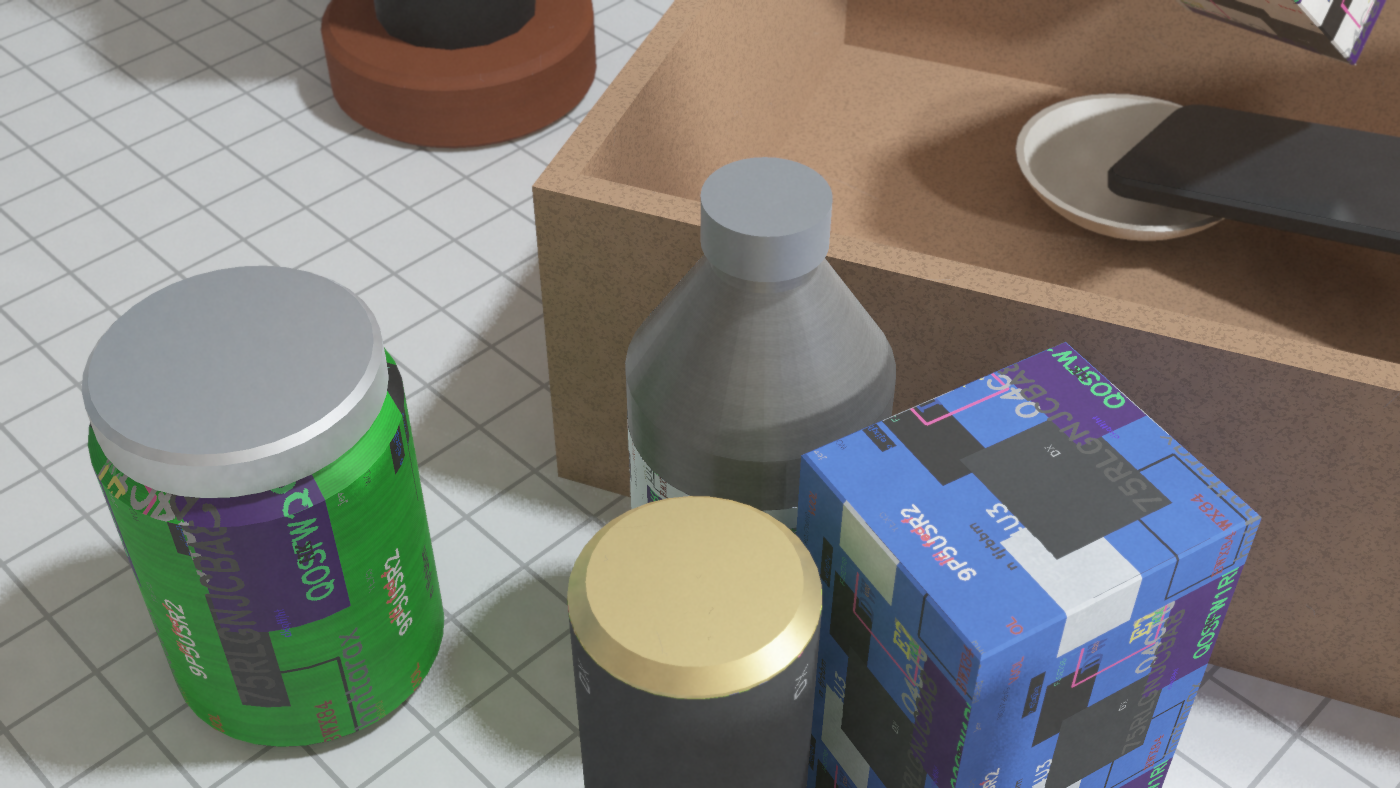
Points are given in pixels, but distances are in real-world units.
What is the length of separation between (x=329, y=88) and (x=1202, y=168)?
14.63 inches

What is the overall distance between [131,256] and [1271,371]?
42.7 centimetres

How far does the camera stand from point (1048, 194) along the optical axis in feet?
1.985

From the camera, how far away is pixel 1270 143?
601mm

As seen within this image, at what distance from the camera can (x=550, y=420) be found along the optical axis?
550 mm

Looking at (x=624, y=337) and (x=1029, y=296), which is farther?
(x=624, y=337)

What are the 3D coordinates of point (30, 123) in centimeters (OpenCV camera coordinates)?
(-28.8, -11.6, 68.0)

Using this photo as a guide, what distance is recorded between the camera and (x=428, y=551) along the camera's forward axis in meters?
0.450

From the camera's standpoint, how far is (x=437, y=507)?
0.521 m

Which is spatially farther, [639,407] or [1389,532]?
[1389,532]

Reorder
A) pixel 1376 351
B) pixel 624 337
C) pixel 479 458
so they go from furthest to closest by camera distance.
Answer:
pixel 1376 351 > pixel 479 458 > pixel 624 337

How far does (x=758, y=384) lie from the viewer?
0.367 meters

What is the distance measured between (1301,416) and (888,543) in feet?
0.441

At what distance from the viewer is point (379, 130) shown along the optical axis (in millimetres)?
666

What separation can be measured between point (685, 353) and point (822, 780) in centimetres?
12.5

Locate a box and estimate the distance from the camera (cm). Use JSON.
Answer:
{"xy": [1014, 587], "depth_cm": 32.7}

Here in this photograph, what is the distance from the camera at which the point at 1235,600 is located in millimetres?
454

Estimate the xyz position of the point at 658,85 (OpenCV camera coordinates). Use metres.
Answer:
(-0.013, -0.097, 0.497)
